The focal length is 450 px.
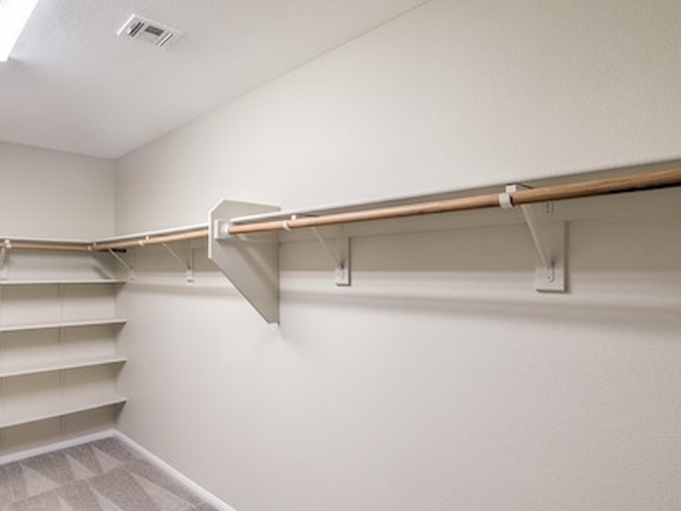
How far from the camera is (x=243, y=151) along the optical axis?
255 centimetres

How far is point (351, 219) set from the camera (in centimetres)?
158

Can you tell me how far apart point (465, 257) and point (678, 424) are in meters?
0.75

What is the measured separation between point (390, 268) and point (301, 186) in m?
0.66

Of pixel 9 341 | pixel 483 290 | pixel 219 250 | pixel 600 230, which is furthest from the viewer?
pixel 9 341

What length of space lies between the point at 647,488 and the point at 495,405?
45 centimetres

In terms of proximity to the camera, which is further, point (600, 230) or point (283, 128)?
point (283, 128)

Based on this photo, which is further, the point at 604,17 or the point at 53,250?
the point at 53,250

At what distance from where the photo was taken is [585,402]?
130 centimetres

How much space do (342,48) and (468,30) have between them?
24.6 inches

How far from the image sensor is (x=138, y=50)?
2.10 m

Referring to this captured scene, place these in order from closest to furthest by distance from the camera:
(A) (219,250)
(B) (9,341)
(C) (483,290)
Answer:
(C) (483,290) < (A) (219,250) < (B) (9,341)

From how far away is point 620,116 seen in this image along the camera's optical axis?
1270mm

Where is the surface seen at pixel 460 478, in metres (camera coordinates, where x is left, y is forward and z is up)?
(-0.43, 1.56, -0.80)

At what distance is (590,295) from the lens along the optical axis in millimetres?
1310

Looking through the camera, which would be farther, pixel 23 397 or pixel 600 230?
pixel 23 397

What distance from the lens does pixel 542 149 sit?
141 cm

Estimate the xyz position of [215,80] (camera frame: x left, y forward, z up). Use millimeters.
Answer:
(655, 2403, 912)

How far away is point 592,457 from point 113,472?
3.11 meters

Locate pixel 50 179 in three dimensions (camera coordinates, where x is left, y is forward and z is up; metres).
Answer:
(2.33, 3.62, 0.60)

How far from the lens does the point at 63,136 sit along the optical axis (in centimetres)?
331

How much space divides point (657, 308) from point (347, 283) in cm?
112

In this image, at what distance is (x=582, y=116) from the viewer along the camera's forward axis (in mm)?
1336
